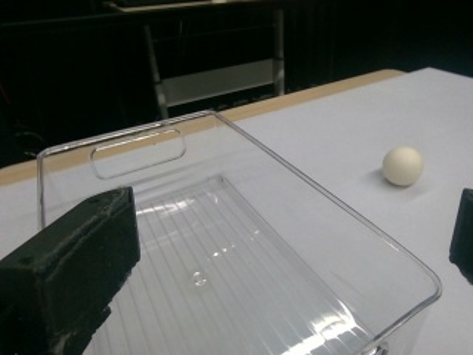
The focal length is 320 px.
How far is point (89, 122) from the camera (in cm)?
138.4
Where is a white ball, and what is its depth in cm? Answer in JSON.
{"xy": [404, 164], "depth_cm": 31.7}
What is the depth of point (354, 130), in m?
0.453
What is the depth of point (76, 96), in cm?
132.7
